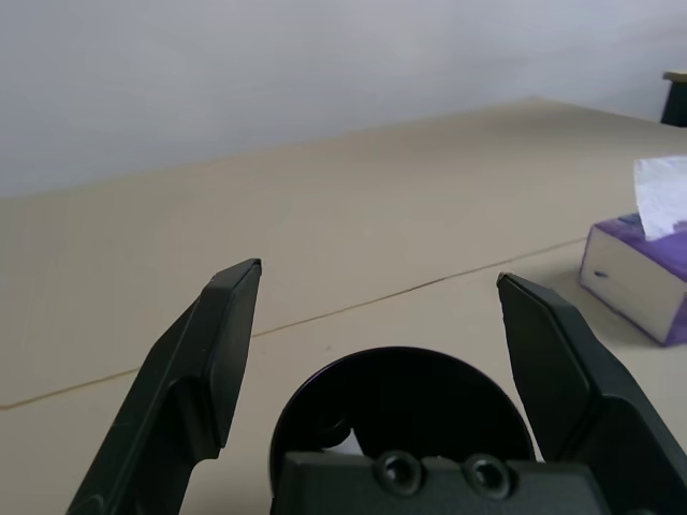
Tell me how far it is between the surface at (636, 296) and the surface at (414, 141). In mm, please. around 528 mm
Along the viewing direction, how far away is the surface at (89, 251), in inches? around 21.2 in
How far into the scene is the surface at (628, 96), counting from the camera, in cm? around 108.1 cm
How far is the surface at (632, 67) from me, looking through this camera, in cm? around 104.6 cm
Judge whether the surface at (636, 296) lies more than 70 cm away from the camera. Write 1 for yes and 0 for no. 0
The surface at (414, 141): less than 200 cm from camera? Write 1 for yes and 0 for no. 1
